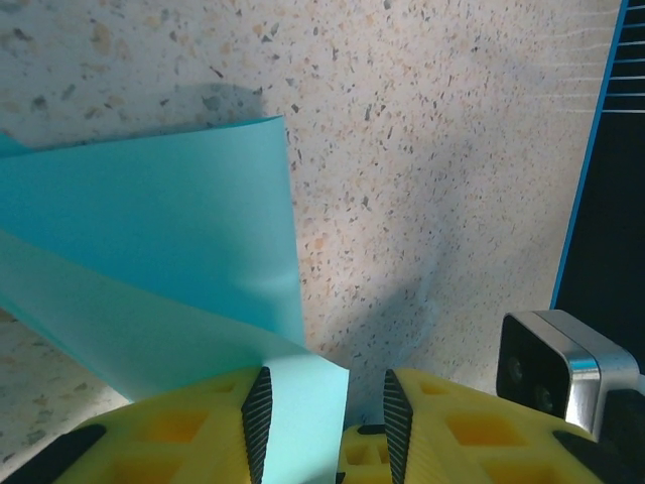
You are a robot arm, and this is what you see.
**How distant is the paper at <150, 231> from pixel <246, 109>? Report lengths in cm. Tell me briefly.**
The direct distance between pixel <246, 109> and the paper at <150, 231> works out to 4.0 cm.

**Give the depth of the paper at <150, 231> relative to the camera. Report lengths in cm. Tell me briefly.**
The z-distance from the camera to the paper at <150, 231> is 8.7 cm.

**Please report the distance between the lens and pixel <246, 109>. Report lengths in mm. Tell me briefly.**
In this image, the depth of pixel <246, 109> is roughly 102 mm.

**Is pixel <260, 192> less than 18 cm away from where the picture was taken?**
Yes.

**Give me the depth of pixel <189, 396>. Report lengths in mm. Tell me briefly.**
Pixel <189, 396> appears at a camera distance of 74 mm.

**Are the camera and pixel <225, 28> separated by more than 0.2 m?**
No.

